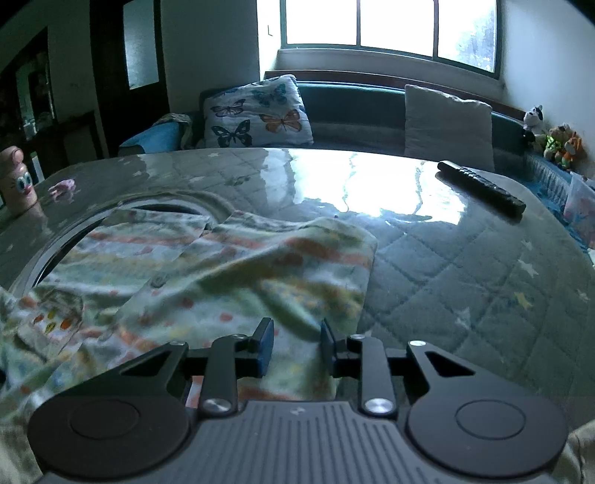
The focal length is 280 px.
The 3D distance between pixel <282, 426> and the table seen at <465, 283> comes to 21.9 cm.
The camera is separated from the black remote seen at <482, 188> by 34.2 cm.
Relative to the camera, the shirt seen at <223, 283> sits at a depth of 20.7 cm.
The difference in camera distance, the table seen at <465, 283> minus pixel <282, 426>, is 16.0 cm.
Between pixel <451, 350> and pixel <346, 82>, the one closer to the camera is pixel <451, 350>.
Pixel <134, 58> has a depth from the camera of 179.2 cm.
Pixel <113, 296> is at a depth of 20.0 cm.
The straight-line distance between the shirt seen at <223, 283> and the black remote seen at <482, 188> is 38.4 cm.
